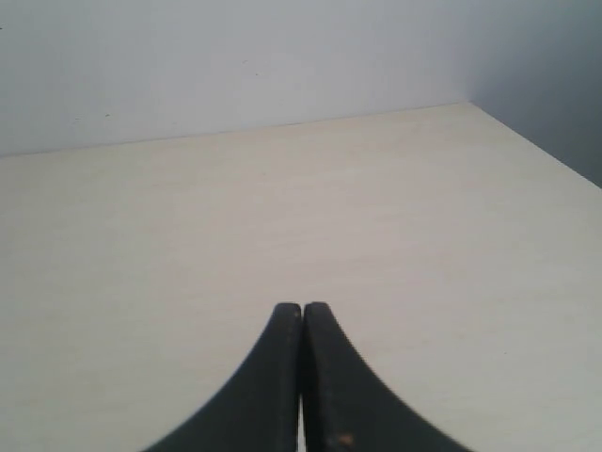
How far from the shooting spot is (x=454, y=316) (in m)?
0.360

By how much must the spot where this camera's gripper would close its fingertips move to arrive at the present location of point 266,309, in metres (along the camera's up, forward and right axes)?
(-0.050, 0.254, -0.026)

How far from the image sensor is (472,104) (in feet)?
2.392

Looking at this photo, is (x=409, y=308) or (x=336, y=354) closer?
(x=336, y=354)

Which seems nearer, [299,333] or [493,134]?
[299,333]

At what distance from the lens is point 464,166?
561 mm

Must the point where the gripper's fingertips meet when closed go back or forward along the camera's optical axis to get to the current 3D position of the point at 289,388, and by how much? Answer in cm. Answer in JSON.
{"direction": "back", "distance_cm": 4.2}

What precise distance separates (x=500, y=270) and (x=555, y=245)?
0.230ft

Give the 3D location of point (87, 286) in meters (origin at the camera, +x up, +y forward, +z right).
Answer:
(-0.068, 0.405, -0.184)

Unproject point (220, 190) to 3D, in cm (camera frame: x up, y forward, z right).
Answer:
(2.0, 53.6, -9.2)

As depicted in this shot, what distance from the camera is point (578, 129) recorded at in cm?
80.0

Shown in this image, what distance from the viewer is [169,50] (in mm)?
595

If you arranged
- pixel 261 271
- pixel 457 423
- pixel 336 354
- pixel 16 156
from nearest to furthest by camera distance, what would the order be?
pixel 336 354 < pixel 457 423 < pixel 261 271 < pixel 16 156

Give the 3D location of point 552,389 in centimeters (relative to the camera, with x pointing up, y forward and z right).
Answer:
(-11.8, 30.5, 16.5)

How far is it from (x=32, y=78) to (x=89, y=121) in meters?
0.081

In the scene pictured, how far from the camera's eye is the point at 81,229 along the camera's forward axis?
480 millimetres

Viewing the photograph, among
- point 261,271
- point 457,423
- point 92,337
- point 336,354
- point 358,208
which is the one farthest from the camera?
point 358,208

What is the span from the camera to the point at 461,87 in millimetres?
707

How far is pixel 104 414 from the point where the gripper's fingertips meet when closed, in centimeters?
24.2

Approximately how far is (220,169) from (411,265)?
0.276 metres

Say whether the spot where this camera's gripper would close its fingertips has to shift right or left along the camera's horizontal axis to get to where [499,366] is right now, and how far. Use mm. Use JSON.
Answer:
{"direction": "right", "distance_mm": 138}

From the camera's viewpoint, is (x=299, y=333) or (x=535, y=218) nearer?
(x=299, y=333)

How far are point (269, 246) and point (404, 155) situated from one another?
24.2 centimetres

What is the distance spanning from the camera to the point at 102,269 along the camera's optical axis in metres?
0.423

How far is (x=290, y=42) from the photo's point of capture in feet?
2.027

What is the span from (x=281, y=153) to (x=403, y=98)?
8.65 inches

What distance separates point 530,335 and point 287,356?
1.029 feet
